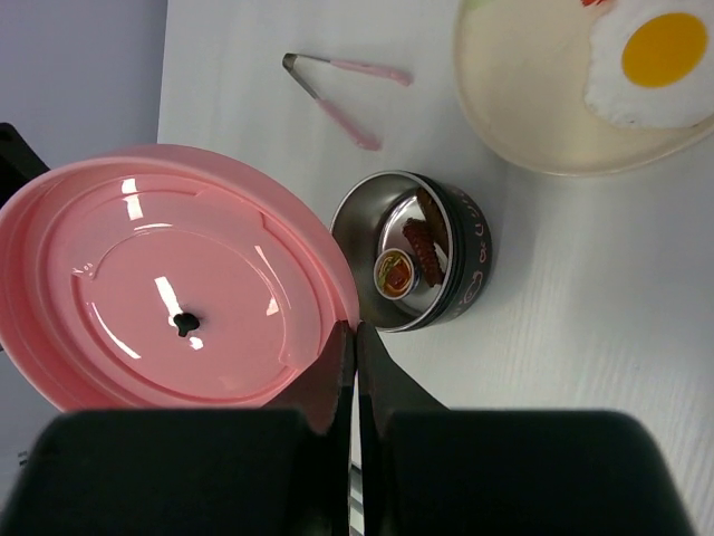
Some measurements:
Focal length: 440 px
Depth estimate for point (674, 37), please. Measure in cm. Answer in JSON. Answer: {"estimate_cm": 23.9}
how far apart point (45, 73) and point (514, 75)
Measure in cm. Answer in JSON. Answer: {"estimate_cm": 69.8}
Where along the depth axis is point (514, 75), counting from the camera in cm? Answer in JSON. Answer: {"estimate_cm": 30.8}
Need the farther of point (200, 194) and point (147, 389) from the camera. Answer in JSON. Answer: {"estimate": "point (147, 389)"}
